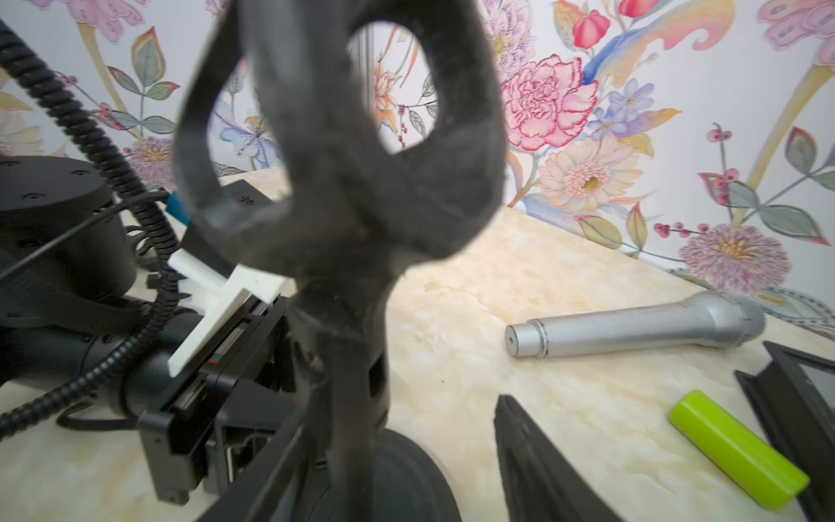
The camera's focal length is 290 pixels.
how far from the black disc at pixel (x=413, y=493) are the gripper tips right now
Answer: 10.0 centimetres
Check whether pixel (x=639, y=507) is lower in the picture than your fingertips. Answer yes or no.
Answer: yes
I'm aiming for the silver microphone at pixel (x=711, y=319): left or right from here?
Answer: right
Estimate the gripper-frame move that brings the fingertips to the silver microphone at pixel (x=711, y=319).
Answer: right: 27.3 centimetres, down: 8.3 centimetres, forward: 15.0 centimetres
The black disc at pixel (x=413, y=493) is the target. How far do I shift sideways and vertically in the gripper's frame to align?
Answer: right: 0.2 centimetres, down: 9.7 centimetres
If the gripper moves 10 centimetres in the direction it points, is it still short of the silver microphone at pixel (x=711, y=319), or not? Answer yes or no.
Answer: yes
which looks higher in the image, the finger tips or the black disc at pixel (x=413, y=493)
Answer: the finger tips
